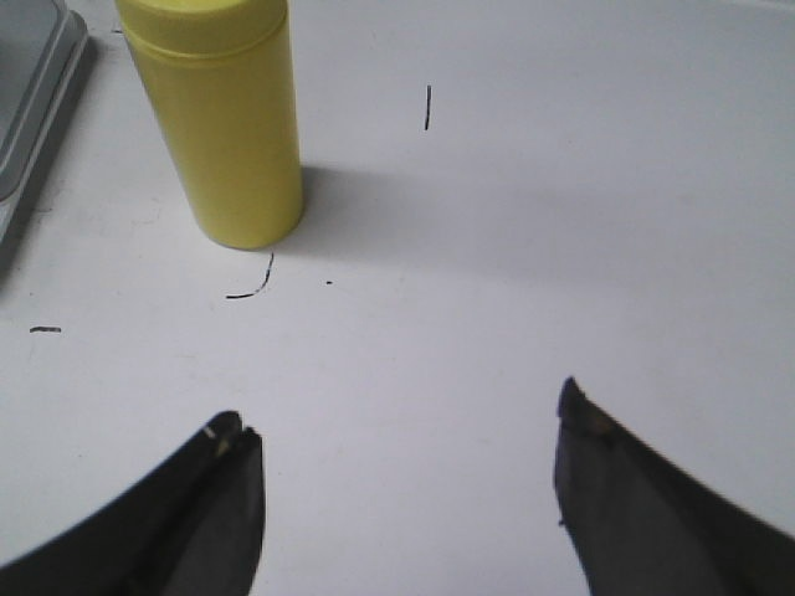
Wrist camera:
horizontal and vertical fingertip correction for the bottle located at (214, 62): 0.069 metres to the left and 0.068 metres up
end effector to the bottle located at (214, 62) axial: 0.139 metres
